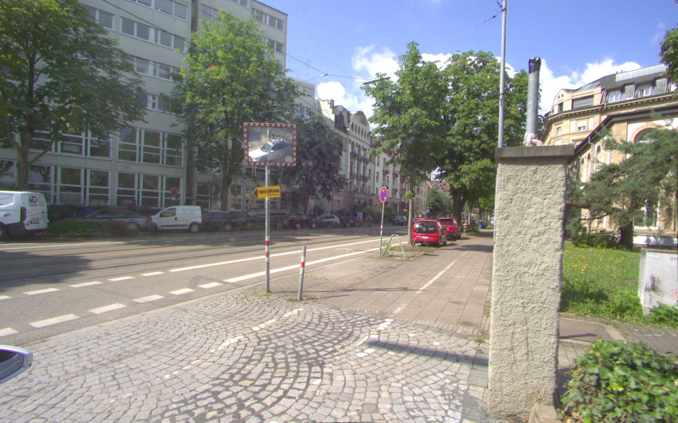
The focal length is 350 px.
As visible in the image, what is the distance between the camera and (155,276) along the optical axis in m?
7.79

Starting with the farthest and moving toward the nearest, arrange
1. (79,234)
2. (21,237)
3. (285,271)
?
(79,234) → (21,237) → (285,271)

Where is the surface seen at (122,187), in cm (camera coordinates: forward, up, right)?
(3282, 283, -2051)

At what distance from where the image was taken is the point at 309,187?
3969 centimetres

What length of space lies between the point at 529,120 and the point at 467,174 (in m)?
24.9

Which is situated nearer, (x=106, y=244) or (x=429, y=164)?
(x=106, y=244)

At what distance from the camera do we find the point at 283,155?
39.2 feet

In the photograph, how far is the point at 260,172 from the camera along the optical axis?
155 feet

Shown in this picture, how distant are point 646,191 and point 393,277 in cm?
1276

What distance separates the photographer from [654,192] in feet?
46.2

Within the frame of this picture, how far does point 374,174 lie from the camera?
7560cm

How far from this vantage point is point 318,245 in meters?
16.7

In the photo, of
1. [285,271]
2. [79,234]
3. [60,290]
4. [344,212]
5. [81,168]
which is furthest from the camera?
[344,212]

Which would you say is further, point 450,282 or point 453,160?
point 453,160

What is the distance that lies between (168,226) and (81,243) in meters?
8.08

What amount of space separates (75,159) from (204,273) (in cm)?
2604

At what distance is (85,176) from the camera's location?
27.5 meters

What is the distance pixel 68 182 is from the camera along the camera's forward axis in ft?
88.2

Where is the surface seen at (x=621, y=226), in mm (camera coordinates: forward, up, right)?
(15418, -375, 12543)

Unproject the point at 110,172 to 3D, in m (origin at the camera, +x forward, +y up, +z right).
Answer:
(28.46, 3.56, -18.80)

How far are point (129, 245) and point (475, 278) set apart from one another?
40.1 ft

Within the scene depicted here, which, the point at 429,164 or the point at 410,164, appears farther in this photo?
the point at 429,164

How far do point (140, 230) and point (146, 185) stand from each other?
58.8 ft
